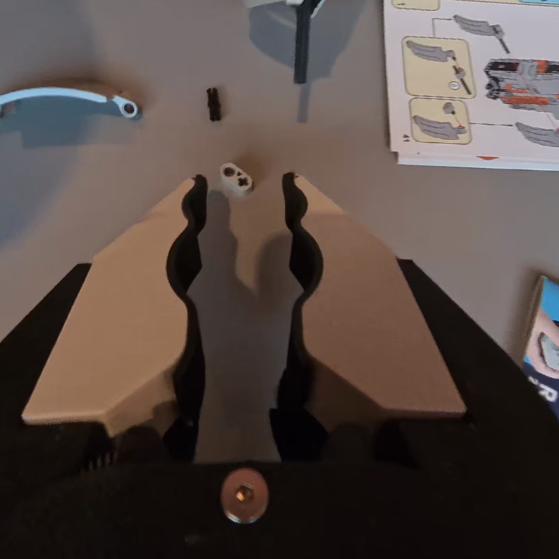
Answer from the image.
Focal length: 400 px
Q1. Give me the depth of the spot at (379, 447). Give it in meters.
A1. about 0.072 m

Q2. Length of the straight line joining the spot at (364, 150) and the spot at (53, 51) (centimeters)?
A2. about 16.2 cm

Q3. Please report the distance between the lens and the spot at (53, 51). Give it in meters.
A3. about 0.179 m

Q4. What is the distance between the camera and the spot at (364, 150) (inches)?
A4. about 7.1 in

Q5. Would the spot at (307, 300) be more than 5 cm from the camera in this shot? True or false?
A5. true

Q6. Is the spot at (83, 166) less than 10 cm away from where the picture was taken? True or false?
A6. false

